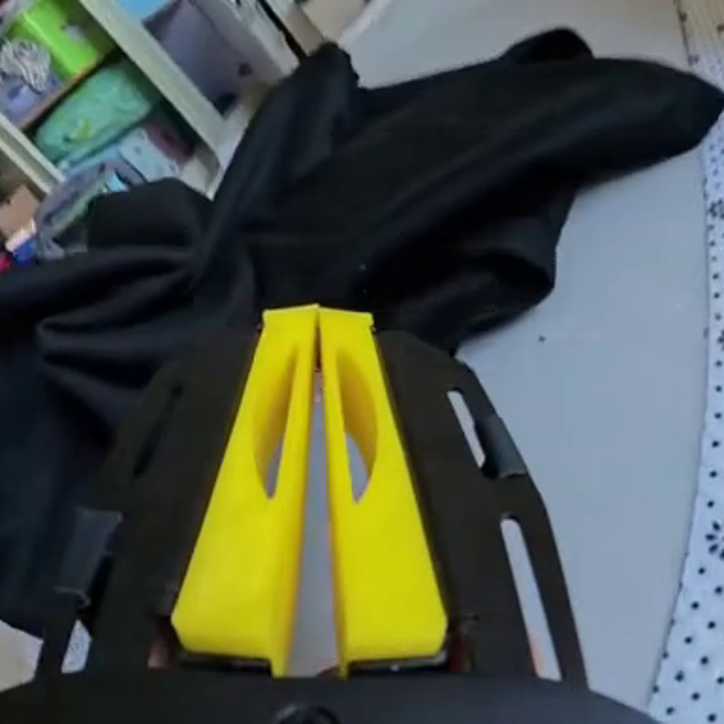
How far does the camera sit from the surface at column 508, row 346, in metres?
About 0.253 m.
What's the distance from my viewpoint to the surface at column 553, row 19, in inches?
About 18.4 in.
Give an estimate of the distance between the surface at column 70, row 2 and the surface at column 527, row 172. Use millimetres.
About 3325 mm.
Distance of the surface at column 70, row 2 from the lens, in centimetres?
About 233.2 cm.
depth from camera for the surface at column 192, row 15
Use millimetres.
About 3086 mm.
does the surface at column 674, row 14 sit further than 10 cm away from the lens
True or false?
True.
